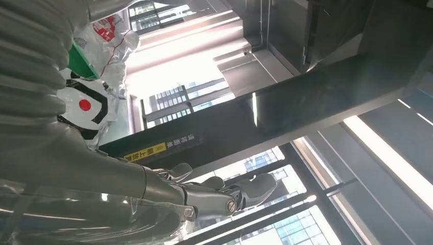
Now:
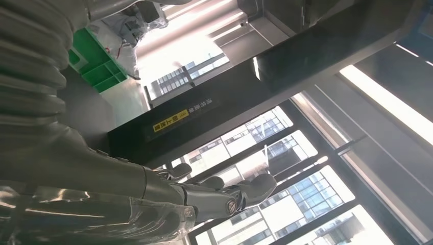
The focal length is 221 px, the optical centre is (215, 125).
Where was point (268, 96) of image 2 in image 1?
[258, 141]
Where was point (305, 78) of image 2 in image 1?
[300, 126]
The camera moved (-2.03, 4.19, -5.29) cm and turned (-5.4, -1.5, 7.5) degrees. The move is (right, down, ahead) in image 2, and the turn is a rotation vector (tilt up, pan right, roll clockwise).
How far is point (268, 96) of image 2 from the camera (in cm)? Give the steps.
Same point in image 1: (258, 141)
Lens distortion: small
Without the rotation = (258, 141) rotated by (5.4, 1.5, -7.5) degrees = (264, 114)
Parallax in y = 114 − 96 = 18 px
Pixels from centre = 114 − 125 = -11 px
Depth = (focal length × move down − pixels from centre × move ahead) / parallax = (221 × 4.19 − (-11) × (-5.29)) / 18 = (925.99 − 58.19) / 18 = 867.8 / 18 = 48.2 cm
